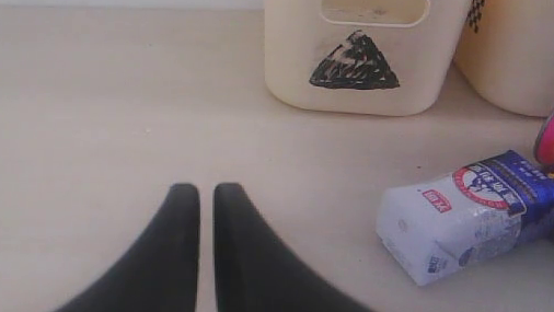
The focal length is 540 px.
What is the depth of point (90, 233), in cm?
36.9
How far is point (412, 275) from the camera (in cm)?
33.3
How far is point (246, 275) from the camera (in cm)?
7.8
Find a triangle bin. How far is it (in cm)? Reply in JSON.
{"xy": [366, 1], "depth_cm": 51.9}
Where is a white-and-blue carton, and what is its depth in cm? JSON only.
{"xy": [463, 215], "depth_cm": 31.9}
